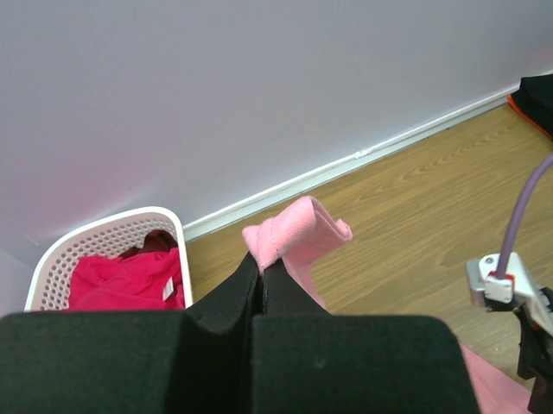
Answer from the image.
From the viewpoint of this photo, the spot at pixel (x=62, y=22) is 14.4 inches away.
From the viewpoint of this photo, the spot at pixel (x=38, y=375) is 1.2 inches away.
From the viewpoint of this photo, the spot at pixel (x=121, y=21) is 15.1 inches away.
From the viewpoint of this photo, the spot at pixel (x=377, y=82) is 22.9 inches away.
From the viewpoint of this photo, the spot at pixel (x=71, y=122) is 17.4 inches away.
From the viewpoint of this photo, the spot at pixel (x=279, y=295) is 3.5 inches away.
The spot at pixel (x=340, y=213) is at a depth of 23.5 inches.
